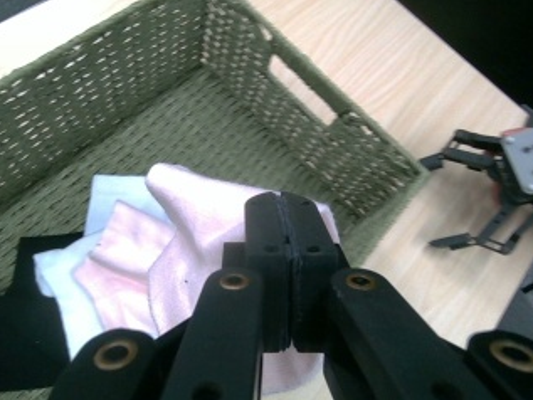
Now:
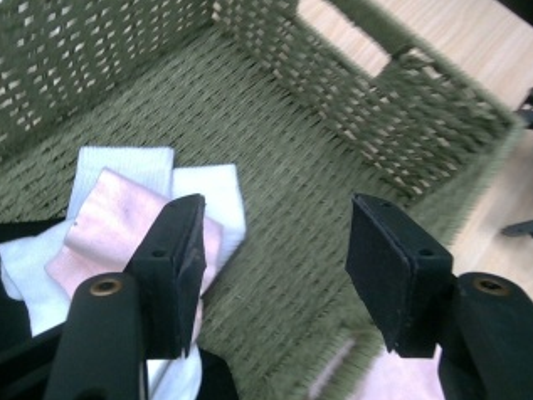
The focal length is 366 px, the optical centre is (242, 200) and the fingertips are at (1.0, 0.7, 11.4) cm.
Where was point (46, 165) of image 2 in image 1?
[66, 189]
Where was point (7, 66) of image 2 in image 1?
[42, 118]
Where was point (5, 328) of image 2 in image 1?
[45, 318]
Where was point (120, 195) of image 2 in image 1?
[130, 222]
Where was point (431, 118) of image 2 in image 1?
[367, 161]
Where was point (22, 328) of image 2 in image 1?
[56, 318]
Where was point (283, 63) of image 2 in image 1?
[259, 104]
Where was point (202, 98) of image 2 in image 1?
[192, 132]
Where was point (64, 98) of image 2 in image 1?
[80, 134]
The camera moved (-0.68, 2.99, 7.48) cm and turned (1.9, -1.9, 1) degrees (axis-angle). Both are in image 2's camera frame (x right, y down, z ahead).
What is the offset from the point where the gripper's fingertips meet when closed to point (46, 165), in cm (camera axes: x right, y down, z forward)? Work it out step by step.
In image 1: (66, 189)
Lens distortion: small
Without the rotation = (66, 189) rotated by (-1.9, 1.9, -1) degrees = (81, 204)
Disparity in y = 204 − 165 = 39 px
Pixels from centre = 204 − 200 = 4 px
Depth = (focal length × move down − pixels from centre × move ahead) / disparity = (366 × 2.99 − 4 × 7.48) / 39 = (1094.34 − 29.92) / 39 = 1064.42 / 39 = 27.3 cm
Right of the camera = (x − centre x) × depth / focal length = (46 − 242) × 27.3 / 366 = -14.6 cm
Down from the camera = (y − centre y) × depth / focal length = (165 − 200) × 27.3 / 366 = -2.6 cm
From the fingertips = (right, down, depth) − fingertips = (-14.6, -2.6, 27.3) − (1.0, 0.7, 11.4) = (-15.6, -3.3, 15.9) cm
Between the fingers? no
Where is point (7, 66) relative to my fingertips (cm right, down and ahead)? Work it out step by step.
In image 1: (42, 118)
Lens distortion: small
Without the rotation = (42, 118) rotated by (-1.9, 1.9, -1) degrees = (57, 135)
Disparity in y = 135 − 66 = 69 px
Pixels from centre = 135 − 200 = -65 px
Depth = (focal length × move down − pixels from centre × move ahead) / disparity = (366 × 2.99 − (-65) × 7.48) / 69 = (1094.34 − (-486.2)) / 69 = 1580.54 / 69 = 22.9 cm
Right of the camera ≈ -14.9 cm
Down from the camera ≈ -8.5 cm
From the fingertips = (right, down, depth) − fingertips = (-14.9, -8.5, 22.9) − (1.0, 0.7, 11.4) = (-15.9, -9.2, 11.5) cm
Between the fingers? no
